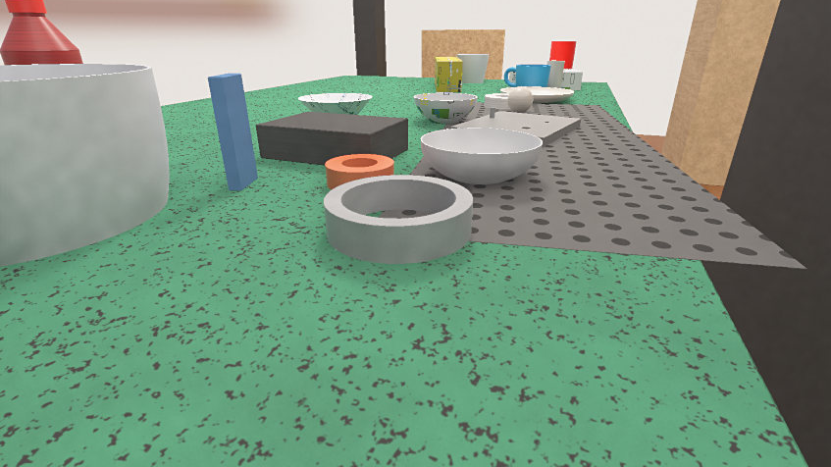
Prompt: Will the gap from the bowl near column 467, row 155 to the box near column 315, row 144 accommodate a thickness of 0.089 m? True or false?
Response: False.

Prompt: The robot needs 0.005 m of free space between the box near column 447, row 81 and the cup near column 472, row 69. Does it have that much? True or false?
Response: True.

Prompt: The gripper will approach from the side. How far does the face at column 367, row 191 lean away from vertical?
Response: 0°.

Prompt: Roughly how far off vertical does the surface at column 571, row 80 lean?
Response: 0°.

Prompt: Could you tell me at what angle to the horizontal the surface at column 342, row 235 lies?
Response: 90°.

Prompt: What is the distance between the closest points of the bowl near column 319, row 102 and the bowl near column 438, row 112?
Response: 0.063 m.

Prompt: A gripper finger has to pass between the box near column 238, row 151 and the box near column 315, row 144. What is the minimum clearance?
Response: 0.061 m.

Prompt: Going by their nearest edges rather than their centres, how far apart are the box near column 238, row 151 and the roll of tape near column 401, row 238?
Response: 0.113 m.

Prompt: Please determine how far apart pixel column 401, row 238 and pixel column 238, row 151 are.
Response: 0.199 m.

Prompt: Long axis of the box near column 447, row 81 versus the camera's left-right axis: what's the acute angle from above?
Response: 89°.

